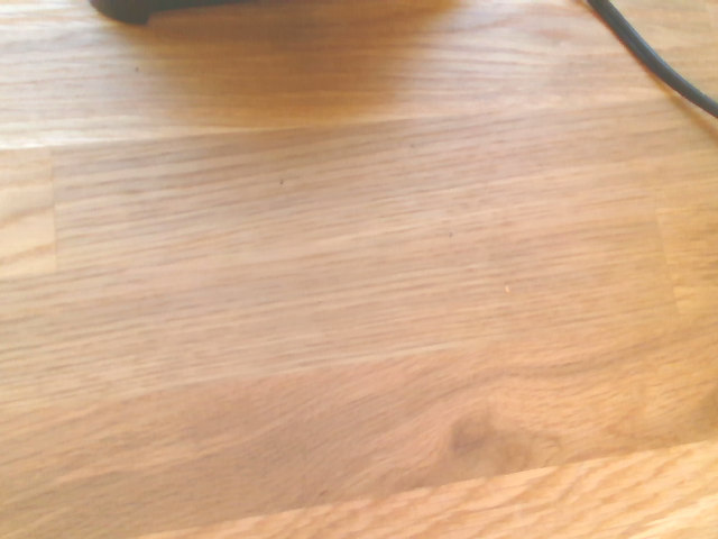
**Question:** Work out how far the surface at (x=256, y=135) is from the camera's viewpoint.
**Answer:** The depth is 27.6 cm.

**Question:** How far are the surface at (x=44, y=483) and the surface at (x=607, y=64) from each other?
**Answer:** approx 28.5 cm

**Question:** Checking: how far is the surface at (x=552, y=420) from my camera right now?
**Answer:** It's roughly 27.0 cm from the lens.

